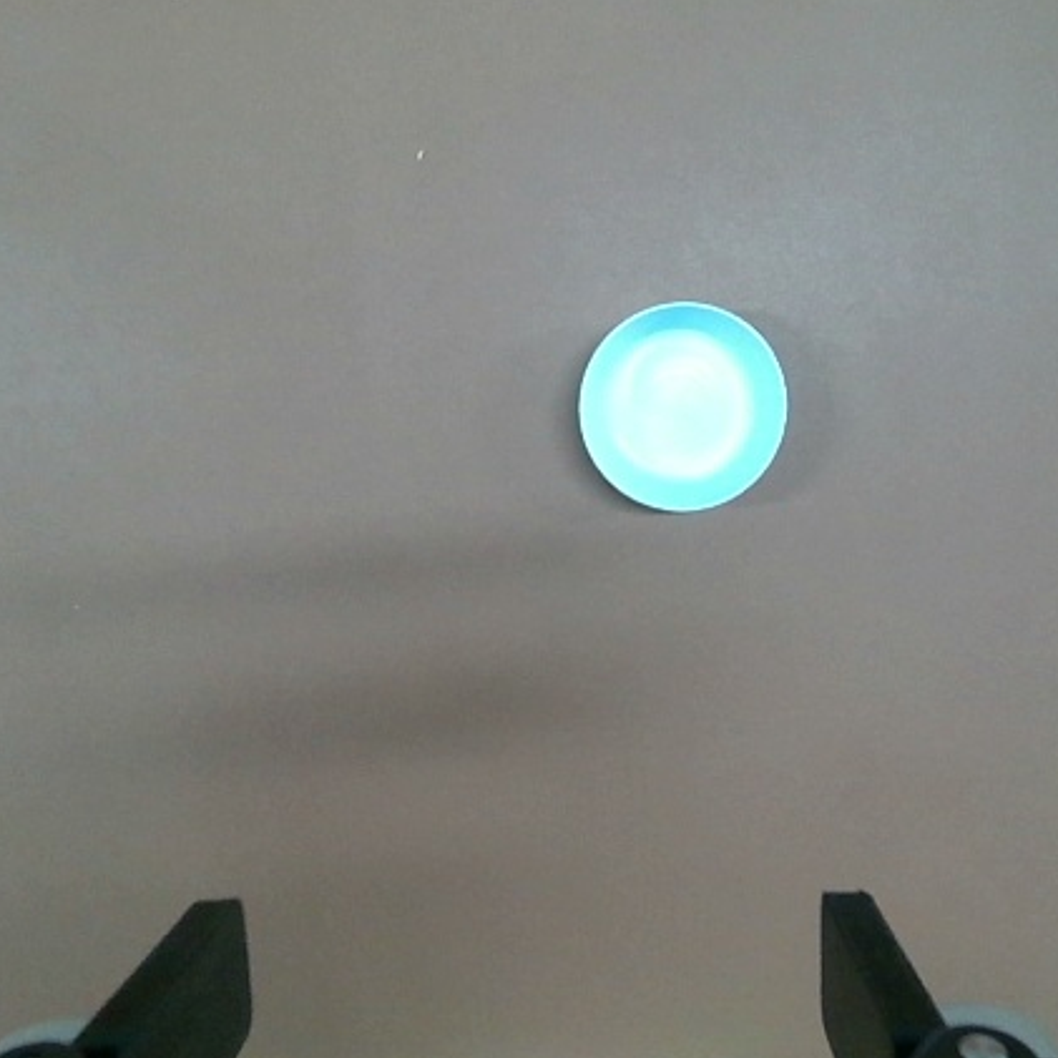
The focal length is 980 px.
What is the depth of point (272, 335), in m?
0.60
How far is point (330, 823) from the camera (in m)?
0.66
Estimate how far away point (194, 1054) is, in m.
0.13
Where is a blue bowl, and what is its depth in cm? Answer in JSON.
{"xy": [684, 395], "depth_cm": 58.9}
